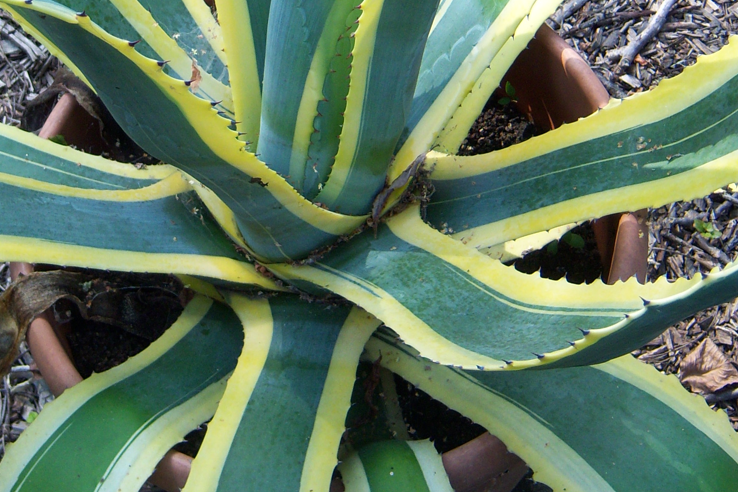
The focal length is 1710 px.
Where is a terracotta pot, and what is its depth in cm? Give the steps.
Pixel: (478, 457)
Opposite edges: (53, 392), (632, 215)
Size in the image = √((632 - 53)² + (392 - 215)²) = 605 px
True size ≈ 37.6 cm
Distance from the camera = focal length · true size / size in the image = 1710 · 37.6 / 605 = 106.3 cm
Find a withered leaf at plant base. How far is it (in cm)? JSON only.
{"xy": [9, 340], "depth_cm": 102.2}
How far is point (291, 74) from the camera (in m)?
0.952
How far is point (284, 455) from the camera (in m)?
0.932
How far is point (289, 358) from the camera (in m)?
0.984
